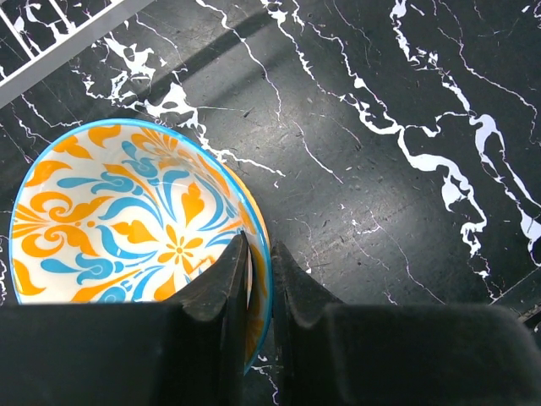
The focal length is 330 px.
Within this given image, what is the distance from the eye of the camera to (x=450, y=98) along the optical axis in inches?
8.74

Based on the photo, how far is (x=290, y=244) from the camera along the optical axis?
0.725ft

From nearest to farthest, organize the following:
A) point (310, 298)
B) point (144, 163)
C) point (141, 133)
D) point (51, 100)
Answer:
point (310, 298) < point (141, 133) < point (144, 163) < point (51, 100)

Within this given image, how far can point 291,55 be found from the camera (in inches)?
8.62

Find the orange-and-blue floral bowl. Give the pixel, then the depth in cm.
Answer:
[127, 220], 17.8 cm

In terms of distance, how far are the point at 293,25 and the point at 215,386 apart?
220 millimetres

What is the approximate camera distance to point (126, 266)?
0.177 m

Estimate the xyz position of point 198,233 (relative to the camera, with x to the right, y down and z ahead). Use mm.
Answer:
(-36, 15, 180)

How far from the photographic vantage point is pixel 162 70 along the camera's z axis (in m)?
0.217

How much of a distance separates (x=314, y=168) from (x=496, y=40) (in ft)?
0.501

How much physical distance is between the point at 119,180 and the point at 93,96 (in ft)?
0.286

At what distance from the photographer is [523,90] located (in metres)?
0.223

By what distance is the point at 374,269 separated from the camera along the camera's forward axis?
22.2 cm

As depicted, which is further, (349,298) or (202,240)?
(349,298)

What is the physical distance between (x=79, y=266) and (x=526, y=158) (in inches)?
11.22

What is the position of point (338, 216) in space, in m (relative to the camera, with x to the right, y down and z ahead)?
(0.050, 0.008, 0.221)

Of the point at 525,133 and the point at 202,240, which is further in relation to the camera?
the point at 525,133

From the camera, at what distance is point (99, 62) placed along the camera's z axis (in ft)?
0.709
